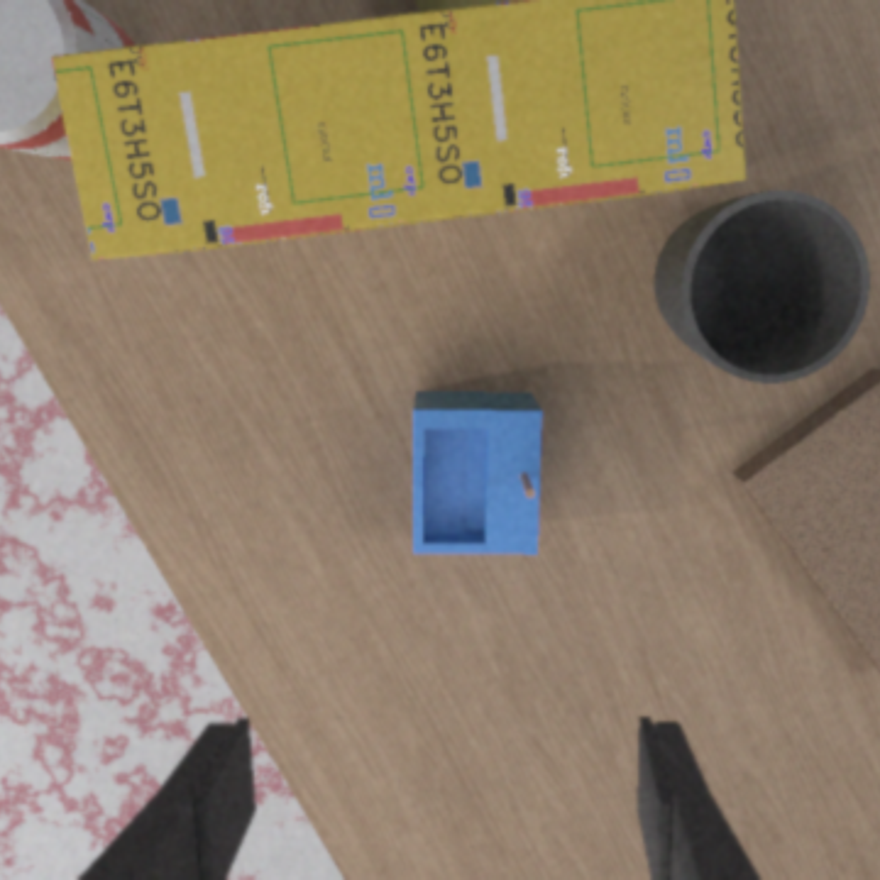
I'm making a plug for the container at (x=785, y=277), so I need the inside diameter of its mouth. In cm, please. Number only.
8.0

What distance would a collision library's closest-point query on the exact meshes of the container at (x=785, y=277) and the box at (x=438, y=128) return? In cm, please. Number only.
1.6

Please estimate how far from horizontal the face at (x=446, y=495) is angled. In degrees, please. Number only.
0

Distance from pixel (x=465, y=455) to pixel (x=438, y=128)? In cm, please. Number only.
19.3

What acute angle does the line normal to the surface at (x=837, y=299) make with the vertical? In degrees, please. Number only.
88

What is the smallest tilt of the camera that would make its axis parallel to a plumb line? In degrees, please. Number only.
12

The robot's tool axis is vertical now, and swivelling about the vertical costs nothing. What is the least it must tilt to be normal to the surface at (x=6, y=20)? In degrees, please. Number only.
0

